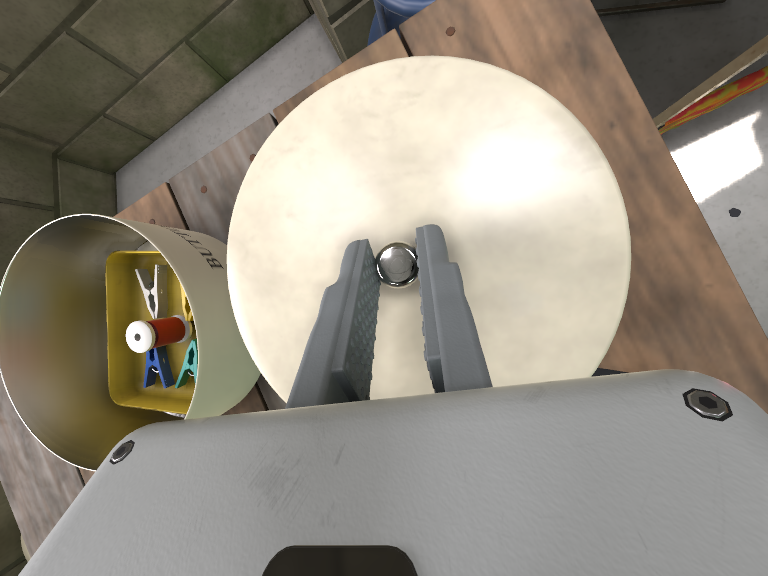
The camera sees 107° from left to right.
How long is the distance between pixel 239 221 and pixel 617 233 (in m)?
0.183

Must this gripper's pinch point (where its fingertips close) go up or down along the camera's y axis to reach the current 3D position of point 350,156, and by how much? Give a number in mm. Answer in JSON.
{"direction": "up", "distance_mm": 40}

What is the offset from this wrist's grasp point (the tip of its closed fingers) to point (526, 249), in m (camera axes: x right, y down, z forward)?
(0.057, 0.008, -0.015)

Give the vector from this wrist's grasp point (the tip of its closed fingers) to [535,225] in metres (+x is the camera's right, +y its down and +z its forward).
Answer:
(0.061, -0.003, -0.016)

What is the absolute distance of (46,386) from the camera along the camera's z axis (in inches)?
10.10

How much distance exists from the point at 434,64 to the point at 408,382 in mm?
152

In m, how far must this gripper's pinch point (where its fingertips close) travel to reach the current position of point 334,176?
0.044

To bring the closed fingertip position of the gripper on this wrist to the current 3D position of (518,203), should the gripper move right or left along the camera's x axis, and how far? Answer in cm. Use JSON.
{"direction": "right", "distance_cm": 5.4}

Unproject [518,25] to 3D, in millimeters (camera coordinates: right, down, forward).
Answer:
(106, -207, 226)

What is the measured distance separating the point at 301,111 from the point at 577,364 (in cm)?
18.0

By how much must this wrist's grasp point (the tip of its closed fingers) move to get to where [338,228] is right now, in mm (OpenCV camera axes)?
(-30, -5, 1)

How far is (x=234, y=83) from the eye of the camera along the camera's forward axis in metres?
1.110

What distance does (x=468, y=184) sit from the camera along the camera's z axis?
13.2 cm

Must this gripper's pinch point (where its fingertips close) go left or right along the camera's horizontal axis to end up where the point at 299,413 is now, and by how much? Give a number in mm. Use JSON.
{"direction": "left", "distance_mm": 22}

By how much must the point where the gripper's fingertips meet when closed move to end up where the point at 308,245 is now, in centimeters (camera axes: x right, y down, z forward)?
(-4.6, 0.3, 0.5)

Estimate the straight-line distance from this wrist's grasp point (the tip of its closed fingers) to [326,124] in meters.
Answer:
0.067

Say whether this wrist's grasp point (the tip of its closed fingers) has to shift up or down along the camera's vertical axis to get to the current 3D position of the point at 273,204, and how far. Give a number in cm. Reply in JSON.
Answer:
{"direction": "up", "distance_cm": 1.9}

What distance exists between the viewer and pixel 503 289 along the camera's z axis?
132 mm

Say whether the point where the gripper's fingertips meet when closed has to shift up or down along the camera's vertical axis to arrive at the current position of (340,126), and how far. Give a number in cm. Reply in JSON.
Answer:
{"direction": "up", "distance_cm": 5.5}

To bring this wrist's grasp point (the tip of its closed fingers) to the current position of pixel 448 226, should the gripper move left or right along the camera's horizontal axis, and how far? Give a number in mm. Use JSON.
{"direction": "right", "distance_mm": 23}
